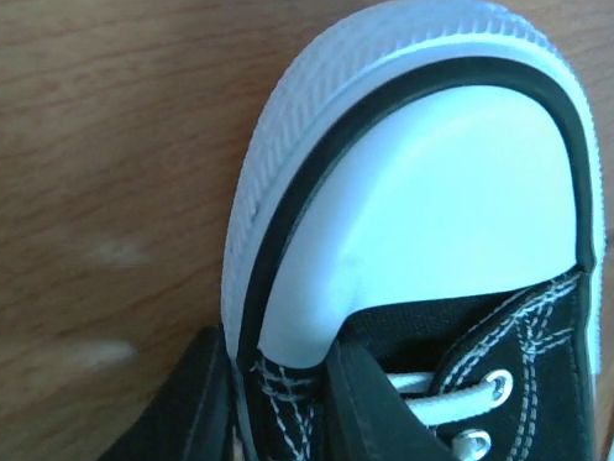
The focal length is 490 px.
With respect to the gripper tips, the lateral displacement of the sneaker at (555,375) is 6cm right.
